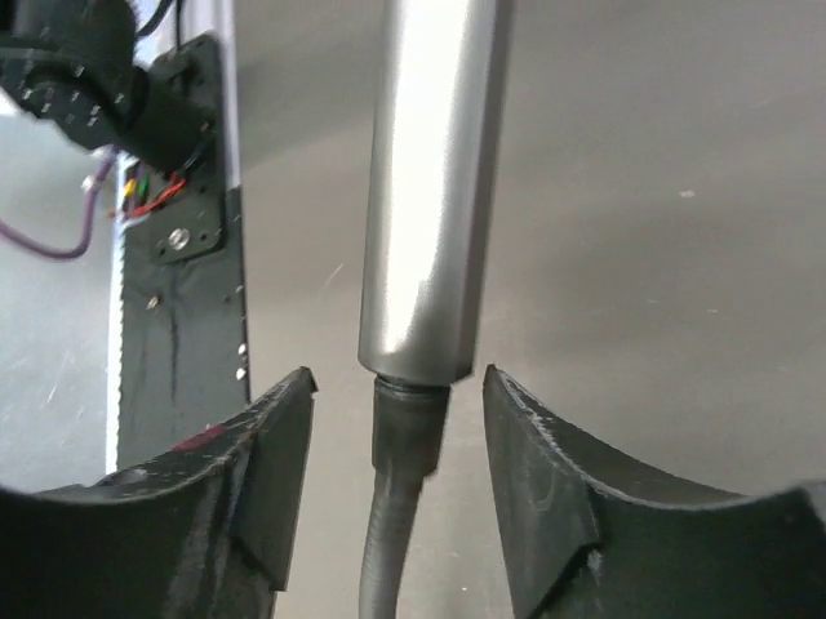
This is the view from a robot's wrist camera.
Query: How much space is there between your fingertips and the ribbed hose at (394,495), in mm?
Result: about 33 mm
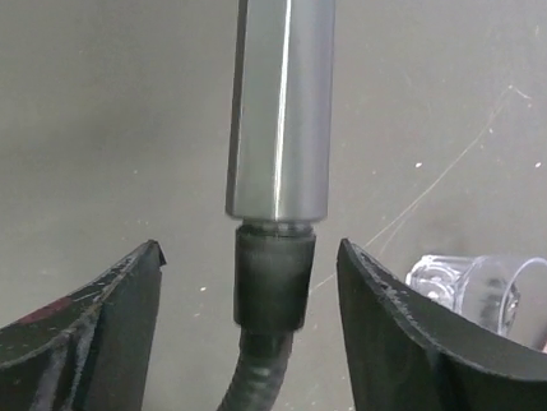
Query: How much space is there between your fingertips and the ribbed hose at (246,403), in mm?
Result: about 42 mm
